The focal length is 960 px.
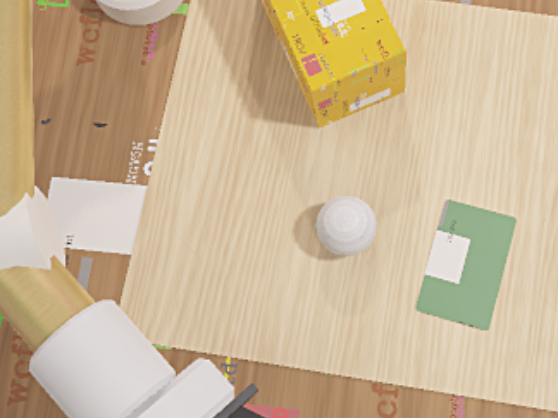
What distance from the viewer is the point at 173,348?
2.284 feet

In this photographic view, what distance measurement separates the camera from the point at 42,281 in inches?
22.58

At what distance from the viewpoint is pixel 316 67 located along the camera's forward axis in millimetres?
653

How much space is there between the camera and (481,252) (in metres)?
0.685

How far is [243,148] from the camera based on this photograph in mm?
726

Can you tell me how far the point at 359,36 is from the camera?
655 mm

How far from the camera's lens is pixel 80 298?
1.899ft

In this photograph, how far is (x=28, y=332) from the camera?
0.572 m

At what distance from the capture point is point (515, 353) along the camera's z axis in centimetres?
66.6
